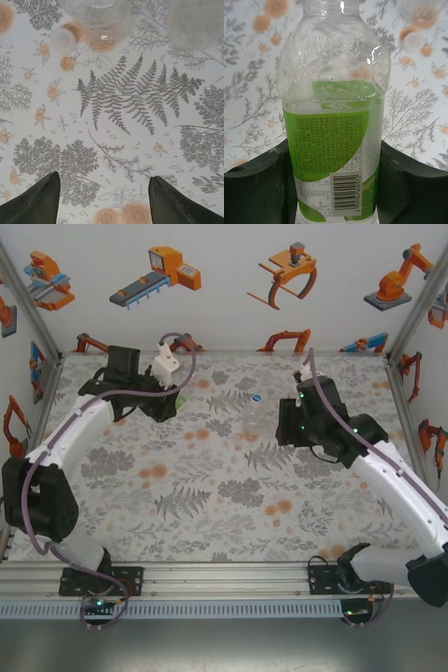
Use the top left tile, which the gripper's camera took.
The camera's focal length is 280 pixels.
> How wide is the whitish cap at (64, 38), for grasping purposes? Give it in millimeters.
33 millimeters or so.
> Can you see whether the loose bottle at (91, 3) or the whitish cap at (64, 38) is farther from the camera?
The more distant is the whitish cap.
